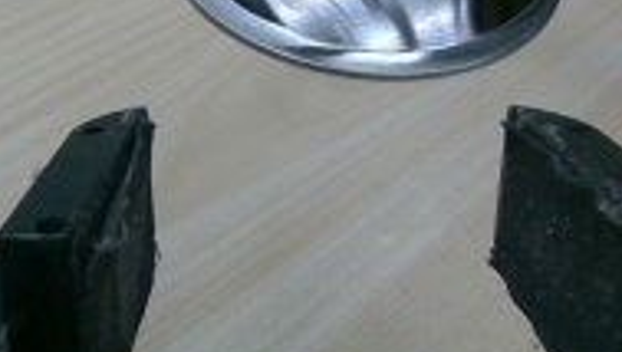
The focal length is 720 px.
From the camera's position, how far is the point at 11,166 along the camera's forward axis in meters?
0.190

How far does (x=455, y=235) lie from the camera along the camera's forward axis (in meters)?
0.191

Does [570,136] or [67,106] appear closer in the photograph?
[570,136]

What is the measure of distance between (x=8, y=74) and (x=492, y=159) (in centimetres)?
14.6

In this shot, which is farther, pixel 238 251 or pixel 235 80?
pixel 235 80

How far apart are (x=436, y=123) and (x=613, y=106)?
0.189 ft

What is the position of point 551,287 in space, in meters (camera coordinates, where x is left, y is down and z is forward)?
(-0.030, 0.014, 0.093)

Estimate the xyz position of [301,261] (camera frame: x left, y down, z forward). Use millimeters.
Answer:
(3, 21, 182)

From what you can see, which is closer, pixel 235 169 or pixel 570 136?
pixel 570 136

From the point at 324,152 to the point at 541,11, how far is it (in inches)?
3.93

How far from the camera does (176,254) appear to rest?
179 millimetres

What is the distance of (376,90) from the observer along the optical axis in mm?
219

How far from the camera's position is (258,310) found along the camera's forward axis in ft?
0.566

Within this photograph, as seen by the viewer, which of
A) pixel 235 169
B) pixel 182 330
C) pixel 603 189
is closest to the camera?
pixel 603 189

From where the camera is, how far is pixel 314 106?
8.38 inches

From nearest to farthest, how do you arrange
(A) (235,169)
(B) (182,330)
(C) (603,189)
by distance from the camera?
(C) (603,189) → (B) (182,330) → (A) (235,169)

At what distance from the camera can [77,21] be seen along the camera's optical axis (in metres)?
0.227

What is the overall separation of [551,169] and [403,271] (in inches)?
3.79

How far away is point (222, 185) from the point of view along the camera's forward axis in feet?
0.633

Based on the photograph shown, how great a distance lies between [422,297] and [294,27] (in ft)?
0.317

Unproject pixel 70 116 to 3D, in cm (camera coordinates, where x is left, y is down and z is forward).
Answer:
(6.9, -1.7, 20.2)

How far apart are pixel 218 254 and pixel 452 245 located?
6.0 cm

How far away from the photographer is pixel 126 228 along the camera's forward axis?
85 mm
